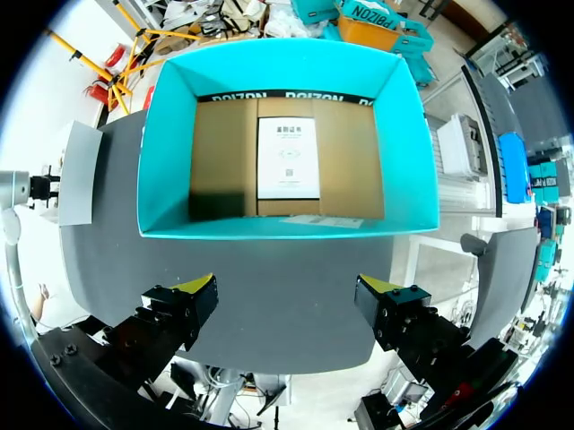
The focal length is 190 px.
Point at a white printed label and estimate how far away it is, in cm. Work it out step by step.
Pixel: (287, 158)
Opposite edges: (257, 158), (317, 158)
Size in the image = 317 − 257 = 60 px
True size ≈ 11.3 cm
Distance = focal length × true size ÷ size in the image = 190 × 11.3 ÷ 60 = 35.8 cm
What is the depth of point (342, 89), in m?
0.300
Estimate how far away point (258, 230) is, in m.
0.220
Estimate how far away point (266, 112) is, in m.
0.341
